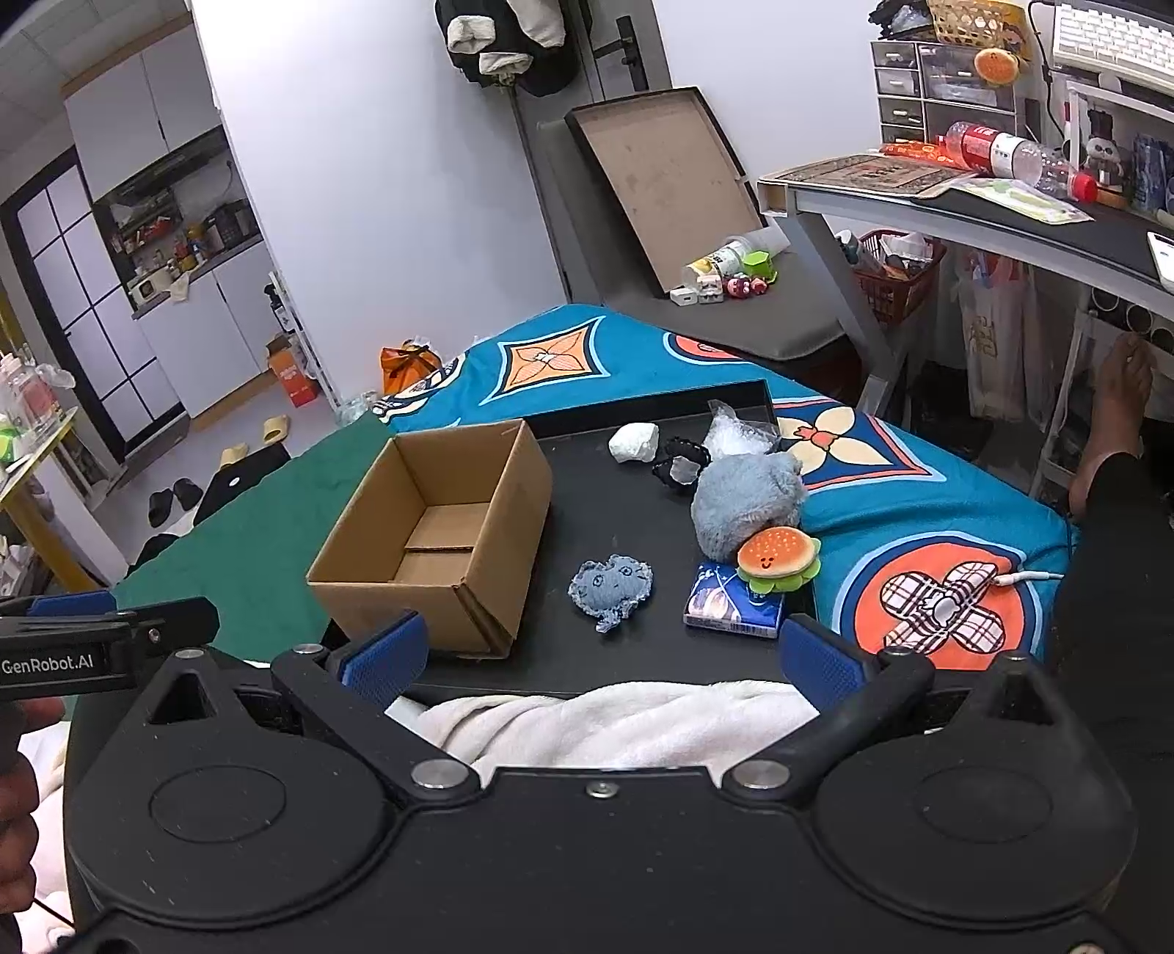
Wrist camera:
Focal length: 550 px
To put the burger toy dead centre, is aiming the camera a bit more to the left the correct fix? no
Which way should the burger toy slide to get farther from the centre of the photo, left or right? right
